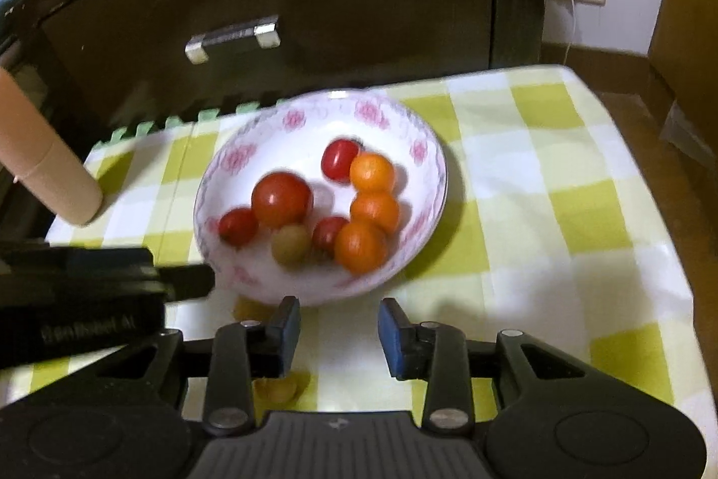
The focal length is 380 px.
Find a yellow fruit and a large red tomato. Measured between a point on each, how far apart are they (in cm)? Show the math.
Yellow fruit: pixel (249, 307), depth ~ 23.9 cm
Large red tomato: pixel (282, 198), depth ~ 24.9 cm
Gap across the image ~ 7.5 cm
Depth gap = 24.9 - 23.9 = 1.0 cm
Distance = sqrt(gap across the image**2 + depth gap**2) = sqrt(7.5**2 + 1.0**2) = 7.6 cm
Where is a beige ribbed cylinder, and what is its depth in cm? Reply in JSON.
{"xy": [32, 147], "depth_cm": 24.9}
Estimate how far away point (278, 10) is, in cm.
28.8
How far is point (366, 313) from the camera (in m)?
0.24
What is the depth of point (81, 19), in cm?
28.2
